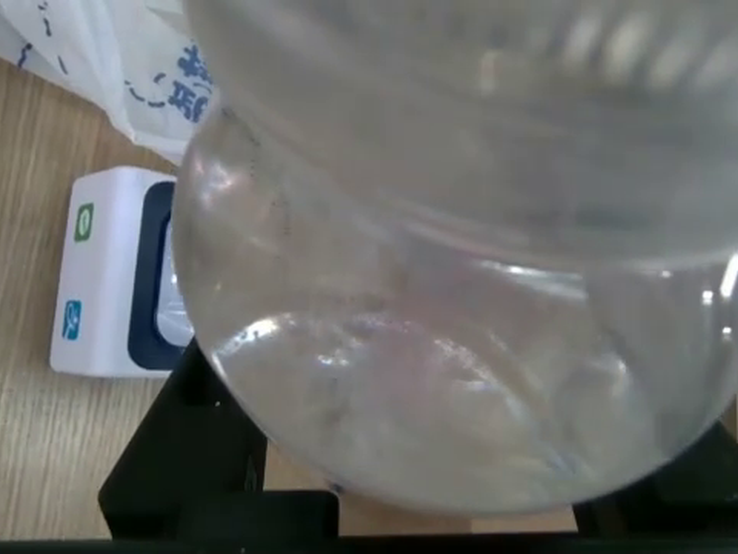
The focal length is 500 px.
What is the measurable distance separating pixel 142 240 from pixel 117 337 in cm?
4.3

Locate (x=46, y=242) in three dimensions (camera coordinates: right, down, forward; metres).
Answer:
(-0.160, -0.017, 0.241)

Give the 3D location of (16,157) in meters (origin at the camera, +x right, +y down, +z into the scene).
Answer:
(-0.170, -0.057, 0.233)

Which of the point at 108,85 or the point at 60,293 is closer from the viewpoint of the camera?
the point at 108,85

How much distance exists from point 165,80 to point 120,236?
0.11 meters

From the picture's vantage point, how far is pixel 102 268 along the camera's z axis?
215 millimetres

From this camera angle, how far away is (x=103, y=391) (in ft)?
0.85

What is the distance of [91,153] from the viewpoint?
0.26 metres

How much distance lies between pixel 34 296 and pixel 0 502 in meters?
0.10

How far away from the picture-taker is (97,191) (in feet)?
0.74

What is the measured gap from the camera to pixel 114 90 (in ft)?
0.60

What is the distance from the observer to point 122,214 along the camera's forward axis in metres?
0.22

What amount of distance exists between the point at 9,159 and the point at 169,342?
0.12m

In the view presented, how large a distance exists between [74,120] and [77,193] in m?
0.04

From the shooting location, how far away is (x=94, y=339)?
211 mm

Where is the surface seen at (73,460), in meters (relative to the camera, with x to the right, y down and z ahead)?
(-0.149, 0.093, 0.246)

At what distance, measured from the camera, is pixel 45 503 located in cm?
23.6

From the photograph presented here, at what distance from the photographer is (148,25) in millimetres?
275

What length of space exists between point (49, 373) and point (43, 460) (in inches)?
1.66
